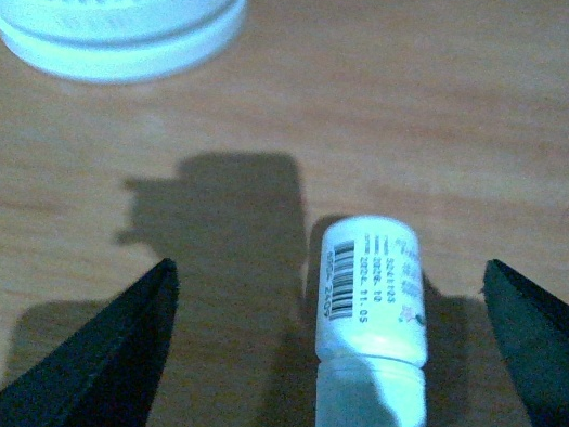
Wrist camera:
- L/R offset from the gripper to the bottle at 371,310: right by 1.2 centimeters
- required vertical end effector shift to the bottle at 371,310, wrist frame: down by 1.6 centimeters
